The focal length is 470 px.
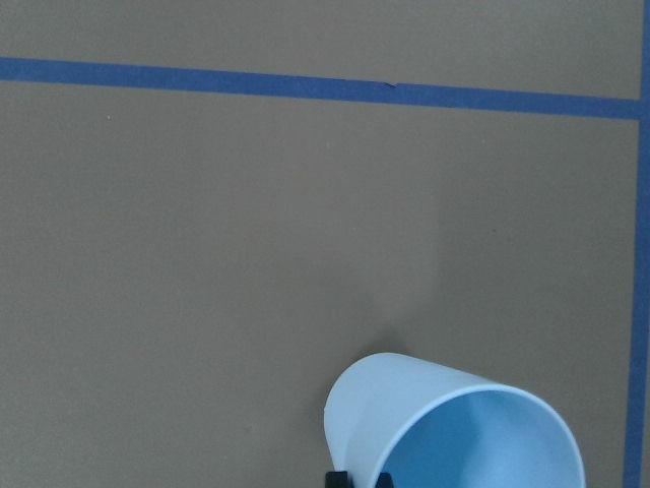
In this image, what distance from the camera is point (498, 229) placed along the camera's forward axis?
9.04 inches

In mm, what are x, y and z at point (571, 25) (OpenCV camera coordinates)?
(120, -108, 230)

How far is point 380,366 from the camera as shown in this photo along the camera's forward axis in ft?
0.66

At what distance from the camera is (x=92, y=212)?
8.31 inches

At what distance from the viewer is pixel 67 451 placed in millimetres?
214

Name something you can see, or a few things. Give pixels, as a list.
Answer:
- cup [427, 416]

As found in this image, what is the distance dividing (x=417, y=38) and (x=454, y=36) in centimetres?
1.8

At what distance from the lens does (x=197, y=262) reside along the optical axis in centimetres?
21.6

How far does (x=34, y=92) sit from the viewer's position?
0.678 feet

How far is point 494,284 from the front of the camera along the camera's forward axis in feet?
0.76

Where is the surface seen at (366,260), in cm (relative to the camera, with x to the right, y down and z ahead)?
(2.0, 0.7, 22.4)

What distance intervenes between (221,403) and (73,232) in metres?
0.10

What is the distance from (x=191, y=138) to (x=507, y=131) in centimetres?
15.0

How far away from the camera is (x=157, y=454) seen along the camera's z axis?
0.715 ft

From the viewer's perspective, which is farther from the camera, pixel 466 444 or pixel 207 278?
pixel 207 278

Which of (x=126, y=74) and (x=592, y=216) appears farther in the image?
(x=592, y=216)

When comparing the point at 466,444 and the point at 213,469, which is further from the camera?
the point at 213,469

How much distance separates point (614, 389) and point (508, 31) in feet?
0.61
